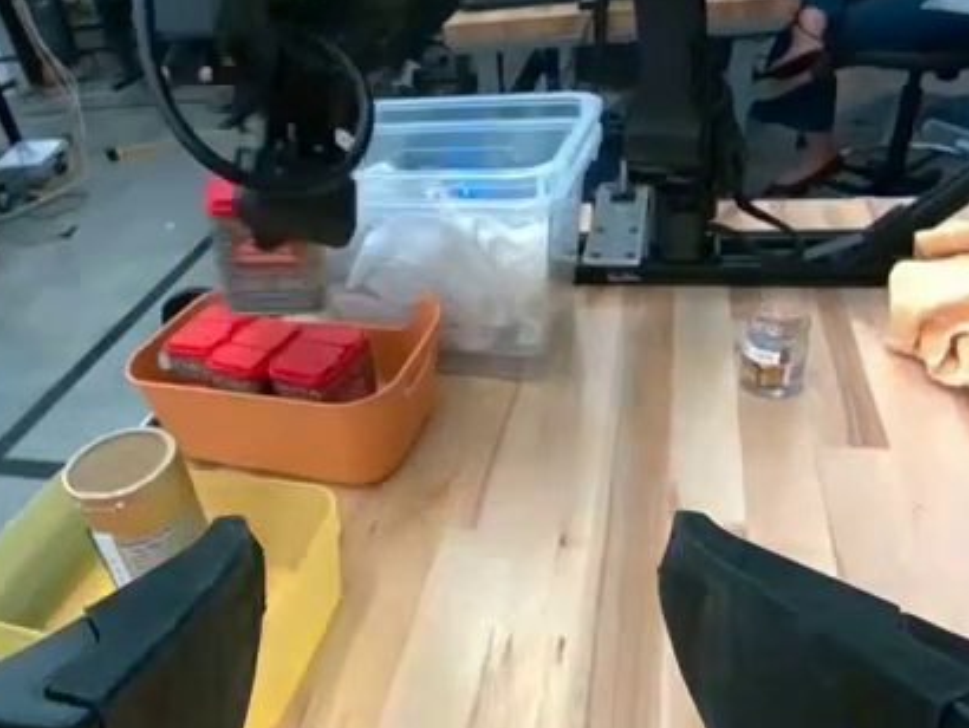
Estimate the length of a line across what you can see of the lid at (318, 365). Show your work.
Physical span: about 4.9 cm
Opposite edges: (275, 357), (344, 371)
Apparent span = sqrt((344 - 275)^2 + (371 - 357)^2) = 70 px
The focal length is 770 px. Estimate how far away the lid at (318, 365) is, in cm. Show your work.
Distance = focal length * physical span / apparent span = 770 * 4.9 / 70 = 53.9 cm
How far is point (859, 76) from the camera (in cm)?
244.7
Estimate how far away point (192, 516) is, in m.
0.414
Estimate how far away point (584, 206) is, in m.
0.843
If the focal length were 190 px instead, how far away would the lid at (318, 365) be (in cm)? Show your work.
Distance = focal length * physical span / apparent span = 190 * 4.9 / 70 = 13.3 cm
